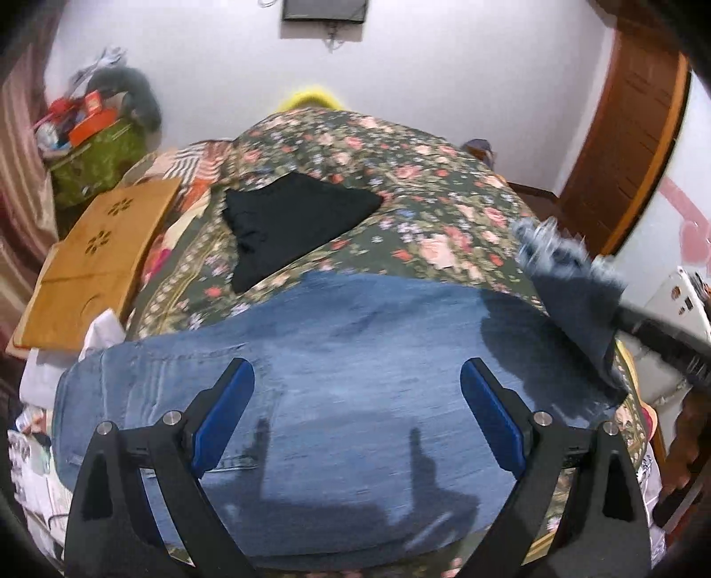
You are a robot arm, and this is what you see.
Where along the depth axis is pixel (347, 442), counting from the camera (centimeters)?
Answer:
15.6 centimeters
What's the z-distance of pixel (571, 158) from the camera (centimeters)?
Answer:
159.7 centimeters
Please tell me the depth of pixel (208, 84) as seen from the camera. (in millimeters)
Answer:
981 millimeters
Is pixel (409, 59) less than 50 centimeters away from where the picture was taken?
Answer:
No
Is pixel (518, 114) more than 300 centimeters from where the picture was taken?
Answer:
No
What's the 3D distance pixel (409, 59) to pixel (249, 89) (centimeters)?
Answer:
86.9 centimeters
